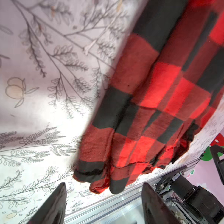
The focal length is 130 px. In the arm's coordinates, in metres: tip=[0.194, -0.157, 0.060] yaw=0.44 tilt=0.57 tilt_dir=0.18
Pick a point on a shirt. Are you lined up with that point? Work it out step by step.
Shirt: at (154, 97)
Where the gripper would land: (80, 148)
Gap right in the picture ~ 0.070 m
Gap up in the picture ~ 0.043 m
Picture right, in the arm's axes = (cos(yaw), sin(yaw)) = (cos(0.44), sin(0.44)) = (0.905, 0.426)
Picture up, in the arm's axes = (-sin(yaw), cos(yaw)) = (-0.426, 0.905)
Move = gap right * picture right + gap up * picture up = 0.070 * (0.905, 0.426) + 0.043 * (-0.426, 0.905) = (0.045, 0.069) m
Target = tip + move = (0.194, -0.157) + (0.045, 0.069) = (0.239, -0.088) m
Distance to move = sqrt(0.045**2 + 0.069**2) = 0.082 m
Lined up (within 0.02 m)? 0.082 >= 0.02, so no
